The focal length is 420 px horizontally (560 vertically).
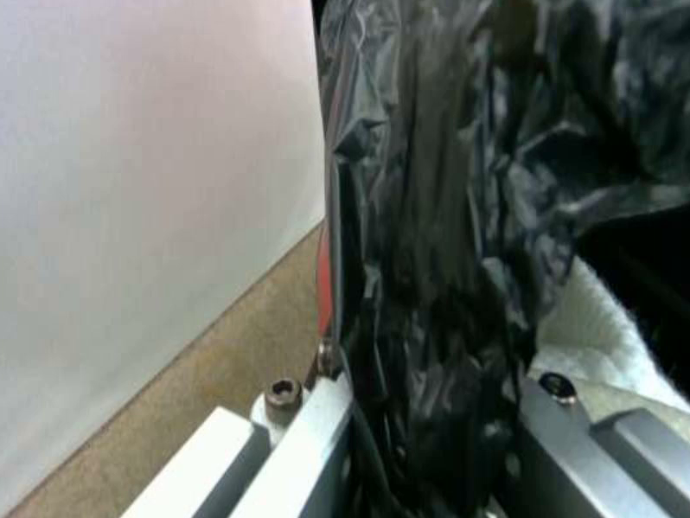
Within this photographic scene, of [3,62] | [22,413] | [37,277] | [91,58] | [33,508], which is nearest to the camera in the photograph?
[3,62]

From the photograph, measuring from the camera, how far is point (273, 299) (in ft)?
1.501

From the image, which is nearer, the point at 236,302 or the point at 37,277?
the point at 37,277

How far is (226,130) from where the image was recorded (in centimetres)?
29.6

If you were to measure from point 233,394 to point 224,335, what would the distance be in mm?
49

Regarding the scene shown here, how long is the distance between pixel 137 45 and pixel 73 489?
10.78 inches

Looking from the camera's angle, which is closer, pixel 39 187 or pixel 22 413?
pixel 39 187

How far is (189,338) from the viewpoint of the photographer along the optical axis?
15.14 inches

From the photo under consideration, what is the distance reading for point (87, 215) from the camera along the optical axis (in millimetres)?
238

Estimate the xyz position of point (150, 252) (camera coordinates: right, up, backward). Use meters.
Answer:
(-0.136, 0.004, -0.291)

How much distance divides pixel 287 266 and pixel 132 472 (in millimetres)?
213

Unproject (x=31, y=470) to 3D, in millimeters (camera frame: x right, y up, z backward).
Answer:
(-226, -115, -300)

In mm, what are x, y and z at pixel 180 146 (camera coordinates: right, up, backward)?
(-107, 55, -271)

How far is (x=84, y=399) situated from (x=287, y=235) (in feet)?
0.689

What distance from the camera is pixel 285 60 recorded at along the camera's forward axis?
0.313 metres

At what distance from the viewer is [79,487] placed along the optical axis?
336mm

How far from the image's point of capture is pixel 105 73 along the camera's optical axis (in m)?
0.210

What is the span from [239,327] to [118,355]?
0.133 m

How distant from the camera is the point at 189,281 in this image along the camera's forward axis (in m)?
0.343

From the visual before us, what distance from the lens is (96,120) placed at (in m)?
0.217

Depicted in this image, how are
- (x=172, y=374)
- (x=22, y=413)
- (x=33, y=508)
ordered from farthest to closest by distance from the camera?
(x=172, y=374) > (x=33, y=508) > (x=22, y=413)

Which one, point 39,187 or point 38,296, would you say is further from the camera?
point 38,296

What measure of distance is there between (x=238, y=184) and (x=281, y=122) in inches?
2.05
